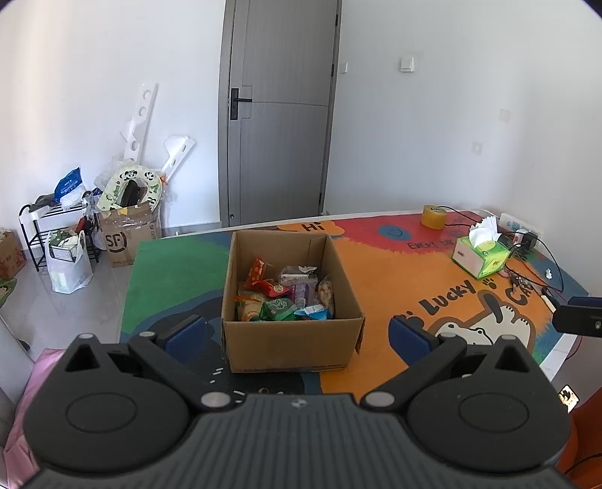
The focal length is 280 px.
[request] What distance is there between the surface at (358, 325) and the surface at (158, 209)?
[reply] 172.8 cm.
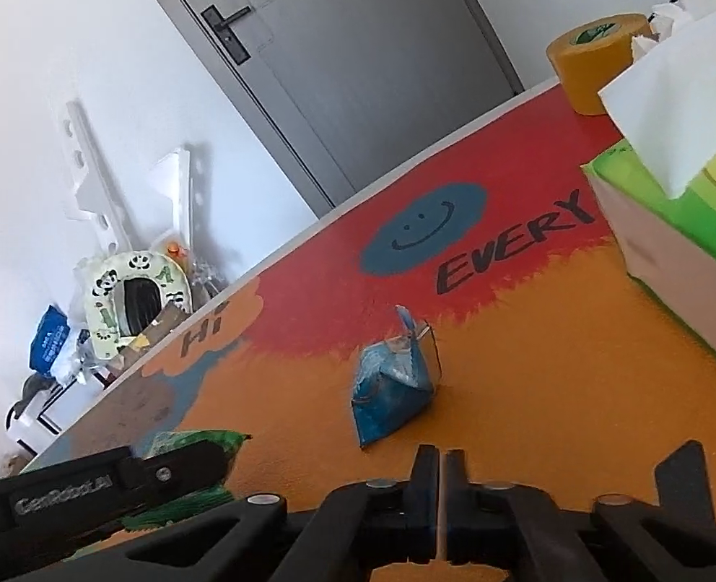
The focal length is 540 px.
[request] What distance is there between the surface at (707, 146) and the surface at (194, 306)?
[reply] 168.8 cm.
